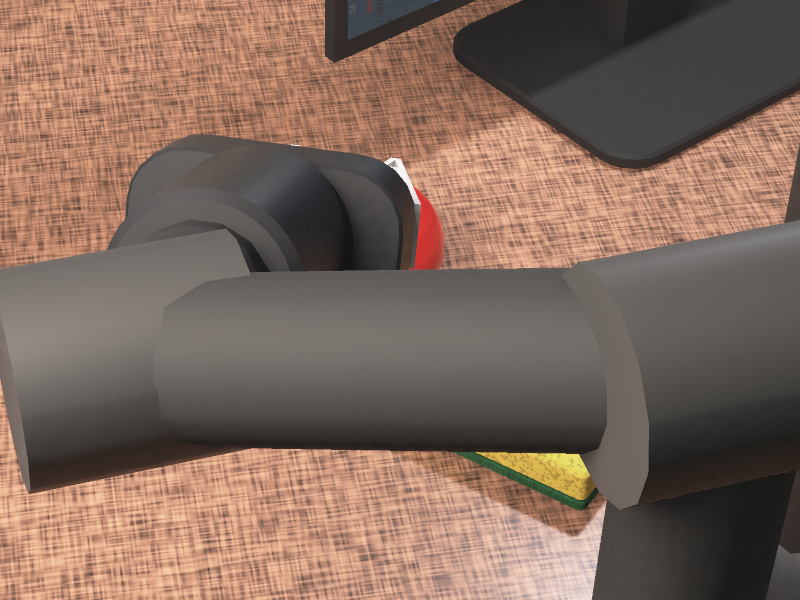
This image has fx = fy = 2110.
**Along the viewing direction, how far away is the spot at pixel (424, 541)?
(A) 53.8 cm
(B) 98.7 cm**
B

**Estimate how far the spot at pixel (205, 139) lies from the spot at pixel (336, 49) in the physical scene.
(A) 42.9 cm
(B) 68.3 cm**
A

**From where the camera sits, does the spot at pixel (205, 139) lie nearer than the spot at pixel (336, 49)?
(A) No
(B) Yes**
B

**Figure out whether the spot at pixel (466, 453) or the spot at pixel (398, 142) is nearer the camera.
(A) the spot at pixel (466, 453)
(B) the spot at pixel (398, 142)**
A

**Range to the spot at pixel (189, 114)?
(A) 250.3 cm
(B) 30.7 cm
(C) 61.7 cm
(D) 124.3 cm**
D

